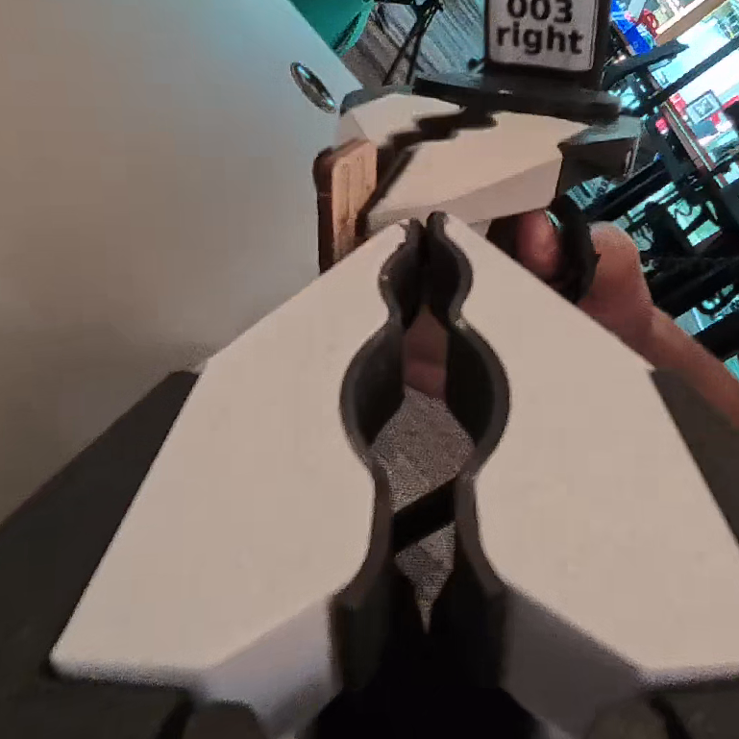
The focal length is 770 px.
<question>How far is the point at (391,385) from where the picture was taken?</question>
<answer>That's 0.105m.</answer>
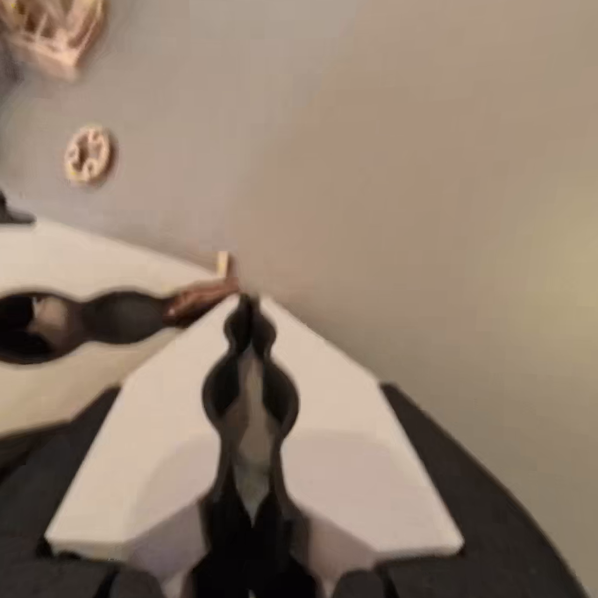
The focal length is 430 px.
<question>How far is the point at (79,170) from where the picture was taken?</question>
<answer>That's 0.195m.</answer>
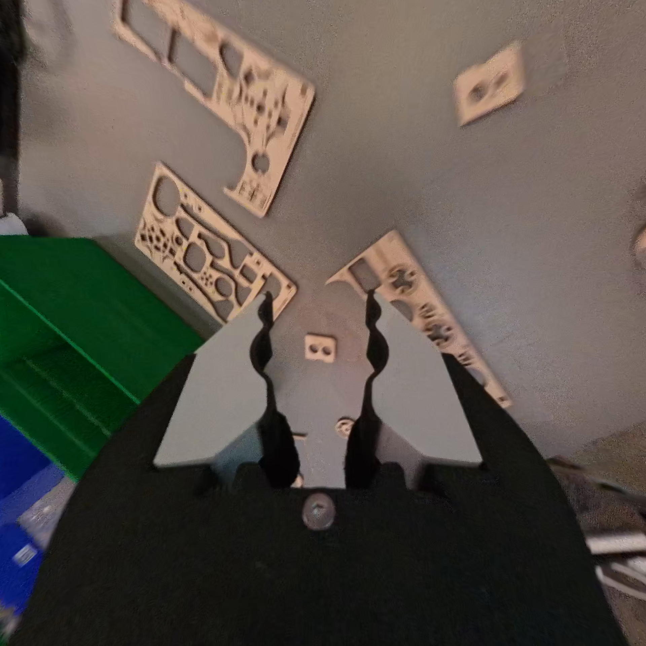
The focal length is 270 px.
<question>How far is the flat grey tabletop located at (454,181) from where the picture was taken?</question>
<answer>That's 0.175m.</answer>
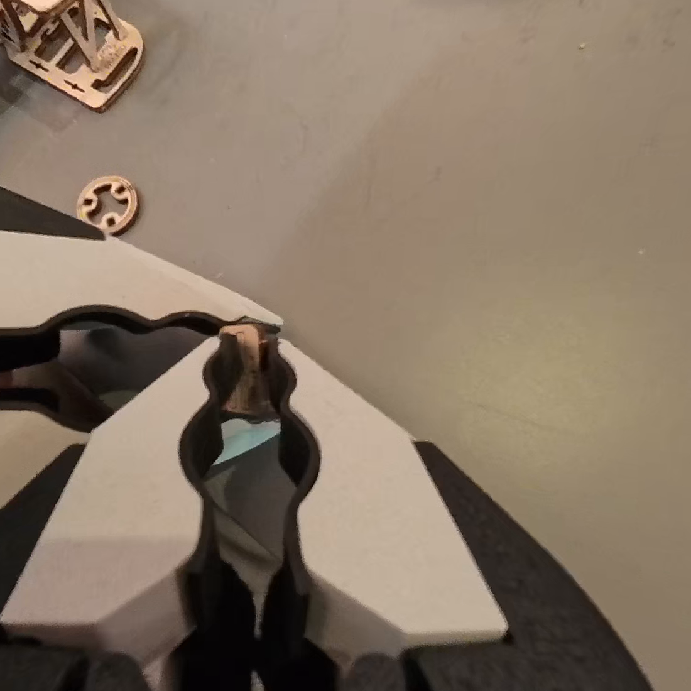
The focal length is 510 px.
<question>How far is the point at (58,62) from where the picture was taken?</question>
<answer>That's 0.213m.</answer>
